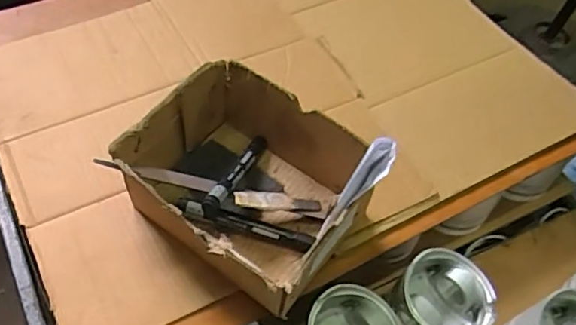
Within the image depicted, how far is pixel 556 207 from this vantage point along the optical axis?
774mm

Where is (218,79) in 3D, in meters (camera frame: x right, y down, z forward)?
(-0.073, -0.087, 0.593)

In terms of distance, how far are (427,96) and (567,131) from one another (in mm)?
168

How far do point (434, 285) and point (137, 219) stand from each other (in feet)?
1.08

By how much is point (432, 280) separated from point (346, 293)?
0.11 metres

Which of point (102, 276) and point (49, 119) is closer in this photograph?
point (102, 276)

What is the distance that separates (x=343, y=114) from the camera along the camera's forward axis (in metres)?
0.69

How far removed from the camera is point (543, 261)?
0.72 metres

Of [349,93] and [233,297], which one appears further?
[349,93]

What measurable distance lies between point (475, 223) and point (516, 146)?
10.4 cm

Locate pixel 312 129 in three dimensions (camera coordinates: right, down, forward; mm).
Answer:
(24, -33, 573)

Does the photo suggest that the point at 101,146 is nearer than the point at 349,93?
Yes

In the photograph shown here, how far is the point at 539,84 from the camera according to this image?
30.21 inches

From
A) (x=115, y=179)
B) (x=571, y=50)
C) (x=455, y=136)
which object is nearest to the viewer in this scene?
(x=115, y=179)

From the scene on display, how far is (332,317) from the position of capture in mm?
605

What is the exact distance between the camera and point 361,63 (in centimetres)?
73.3

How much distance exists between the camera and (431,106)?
2.341ft

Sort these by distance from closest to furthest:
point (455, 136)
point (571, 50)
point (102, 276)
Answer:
point (102, 276) < point (455, 136) < point (571, 50)

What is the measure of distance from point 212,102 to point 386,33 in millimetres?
303

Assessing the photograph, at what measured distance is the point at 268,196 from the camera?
55.1 cm

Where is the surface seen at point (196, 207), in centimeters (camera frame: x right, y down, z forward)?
(-9.3, 4.5, 56.2)

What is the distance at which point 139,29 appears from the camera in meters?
0.73

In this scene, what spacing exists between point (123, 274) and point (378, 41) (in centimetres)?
45.3
